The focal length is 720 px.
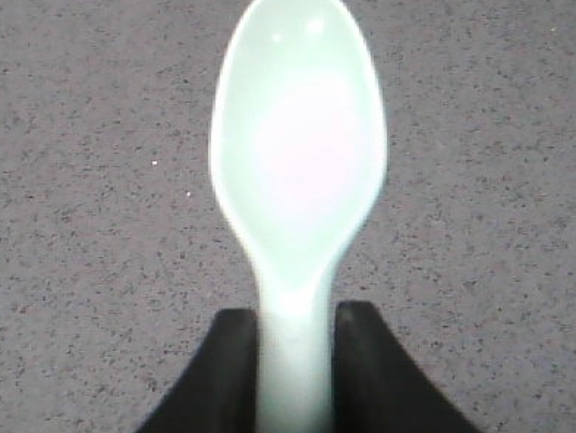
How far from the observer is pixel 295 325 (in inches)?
4.73

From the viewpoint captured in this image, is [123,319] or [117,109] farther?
[117,109]

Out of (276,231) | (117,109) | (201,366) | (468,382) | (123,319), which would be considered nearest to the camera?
(201,366)

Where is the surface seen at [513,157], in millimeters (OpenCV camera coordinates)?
(155, -40, 494)

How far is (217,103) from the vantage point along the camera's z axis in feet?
0.44

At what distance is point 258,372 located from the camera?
4.67 inches

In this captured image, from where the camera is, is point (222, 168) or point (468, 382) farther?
point (468, 382)

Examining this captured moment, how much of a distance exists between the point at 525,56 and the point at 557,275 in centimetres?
18.7

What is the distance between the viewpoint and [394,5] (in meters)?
0.58

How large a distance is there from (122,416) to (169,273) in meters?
0.09

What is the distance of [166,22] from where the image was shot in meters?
0.59

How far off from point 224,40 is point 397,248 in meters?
0.23

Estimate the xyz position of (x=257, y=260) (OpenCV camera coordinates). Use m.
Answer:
(-0.005, 0.007, 0.124)

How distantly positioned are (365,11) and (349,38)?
0.47m

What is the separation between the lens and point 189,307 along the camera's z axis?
17.61 inches

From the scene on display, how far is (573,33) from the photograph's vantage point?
55.5cm

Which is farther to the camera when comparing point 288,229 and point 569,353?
point 569,353

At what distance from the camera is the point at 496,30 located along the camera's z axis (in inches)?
22.13

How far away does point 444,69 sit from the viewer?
0.54m

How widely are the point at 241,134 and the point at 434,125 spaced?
0.40 meters

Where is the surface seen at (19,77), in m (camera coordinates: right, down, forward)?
(-0.210, -0.109, 0.561)

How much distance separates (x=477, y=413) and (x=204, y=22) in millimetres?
365

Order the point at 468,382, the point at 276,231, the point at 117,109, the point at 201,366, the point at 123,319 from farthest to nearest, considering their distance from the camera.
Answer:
the point at 117,109 > the point at 123,319 > the point at 468,382 > the point at 276,231 > the point at 201,366
